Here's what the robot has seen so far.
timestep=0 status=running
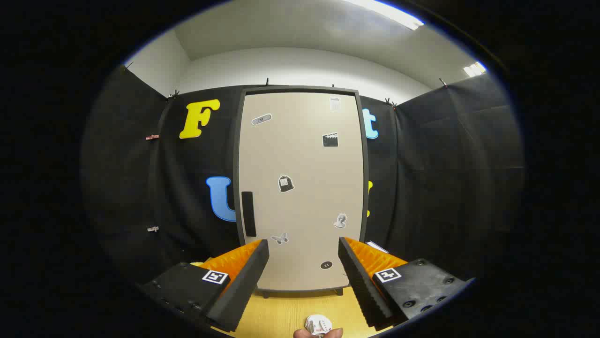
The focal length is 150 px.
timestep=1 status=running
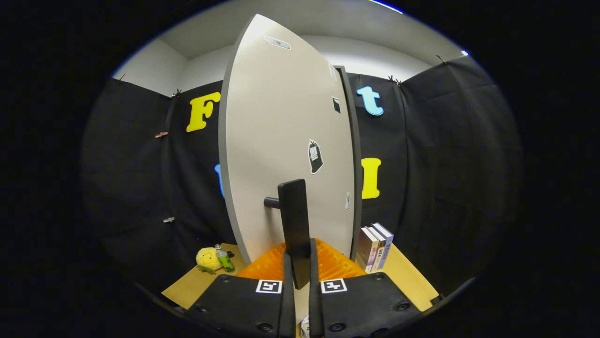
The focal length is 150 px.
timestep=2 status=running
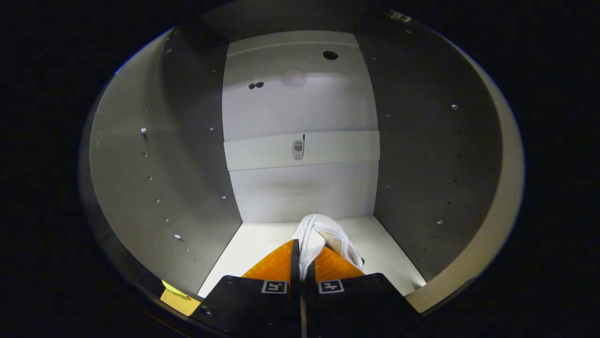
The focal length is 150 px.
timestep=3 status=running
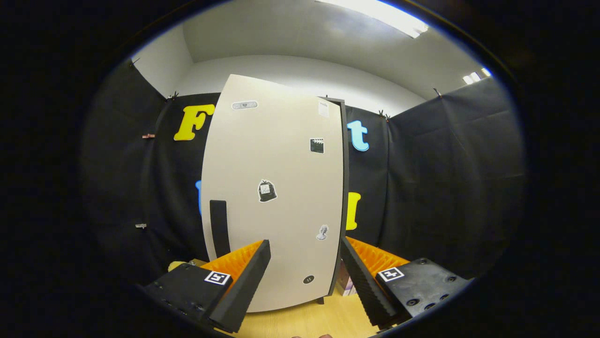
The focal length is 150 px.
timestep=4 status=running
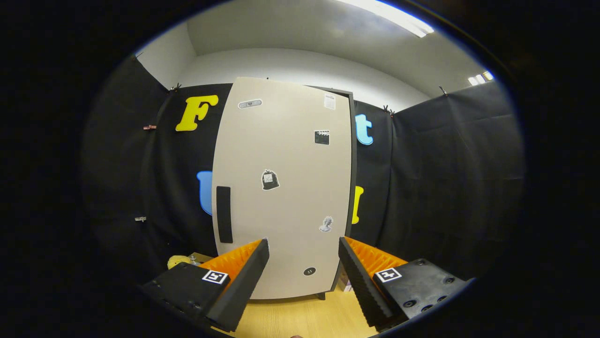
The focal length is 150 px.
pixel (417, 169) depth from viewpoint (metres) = 0.816
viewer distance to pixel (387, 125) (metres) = 1.038
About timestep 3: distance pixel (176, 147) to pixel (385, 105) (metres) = 1.685
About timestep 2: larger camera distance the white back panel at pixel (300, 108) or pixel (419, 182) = white back panel at pixel (300, 108)
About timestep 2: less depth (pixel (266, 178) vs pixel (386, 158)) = pixel (386, 158)
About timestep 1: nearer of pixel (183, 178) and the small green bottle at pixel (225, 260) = small green bottle at pixel (225, 260)
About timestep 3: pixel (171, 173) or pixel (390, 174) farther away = pixel (390, 174)
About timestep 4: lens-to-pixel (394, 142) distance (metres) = 1.016
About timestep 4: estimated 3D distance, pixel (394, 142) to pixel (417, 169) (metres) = 0.316
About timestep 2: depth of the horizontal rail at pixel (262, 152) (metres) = 0.310
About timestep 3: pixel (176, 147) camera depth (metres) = 0.671
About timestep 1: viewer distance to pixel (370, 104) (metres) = 0.849
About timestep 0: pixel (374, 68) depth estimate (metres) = 1.070
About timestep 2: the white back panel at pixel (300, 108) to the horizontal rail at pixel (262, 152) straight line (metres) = 0.131
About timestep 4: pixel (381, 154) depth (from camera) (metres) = 1.005
